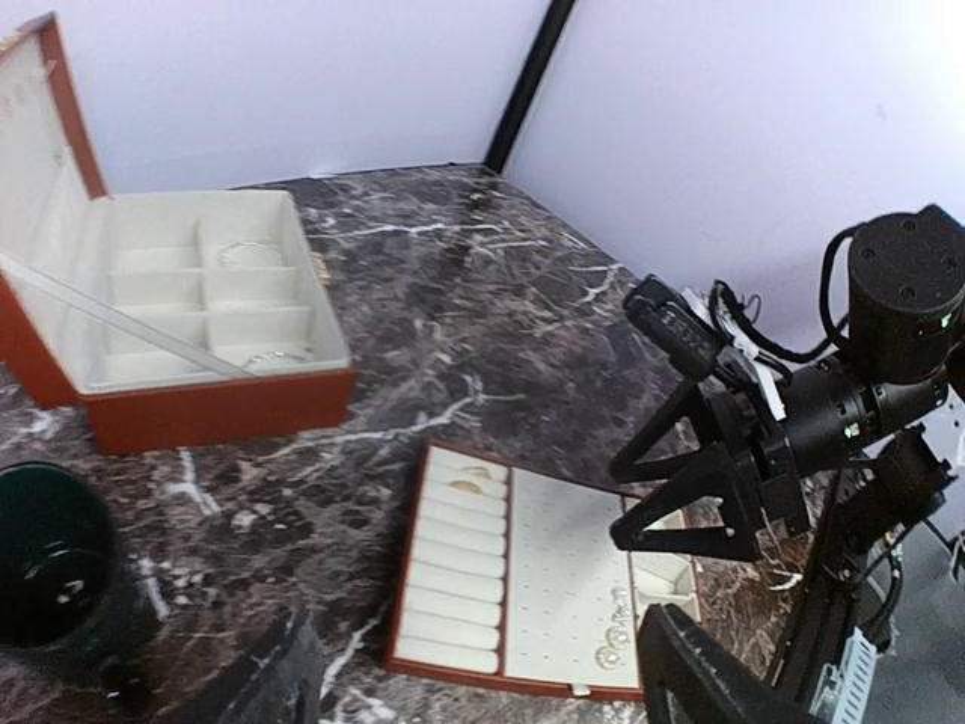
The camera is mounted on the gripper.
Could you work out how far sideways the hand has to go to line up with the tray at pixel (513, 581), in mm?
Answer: 23 millimetres to the right.
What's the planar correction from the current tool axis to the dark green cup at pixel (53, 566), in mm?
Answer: 227 millimetres to the left and 94 millimetres down.
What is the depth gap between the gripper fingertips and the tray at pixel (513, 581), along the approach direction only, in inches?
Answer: About 5.9 inches.
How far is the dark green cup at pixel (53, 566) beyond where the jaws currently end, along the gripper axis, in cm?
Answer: About 7.6 centimetres.
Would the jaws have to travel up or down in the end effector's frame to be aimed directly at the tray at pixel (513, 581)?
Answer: Down.
